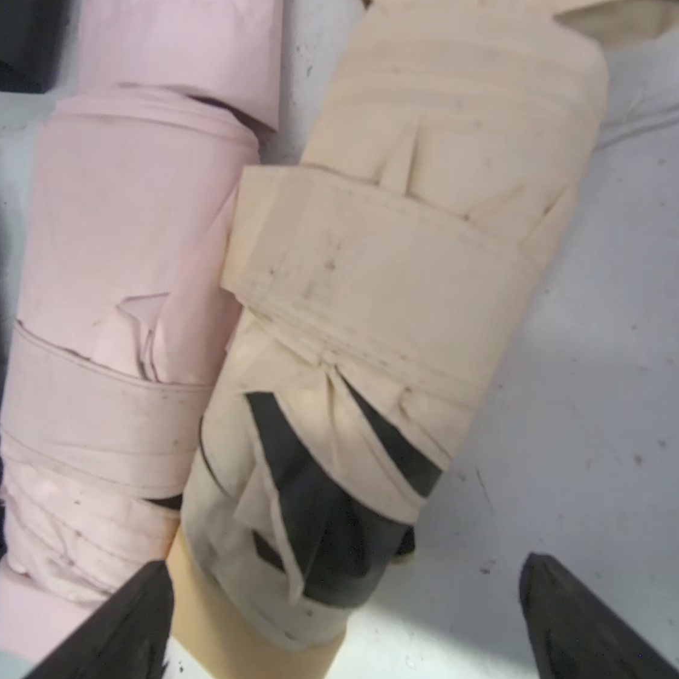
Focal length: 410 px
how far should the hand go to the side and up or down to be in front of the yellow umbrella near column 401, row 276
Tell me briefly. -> Jog 1.0 cm right and 6.6 cm up.
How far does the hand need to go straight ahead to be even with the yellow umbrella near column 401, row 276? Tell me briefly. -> 1.2 cm ahead.
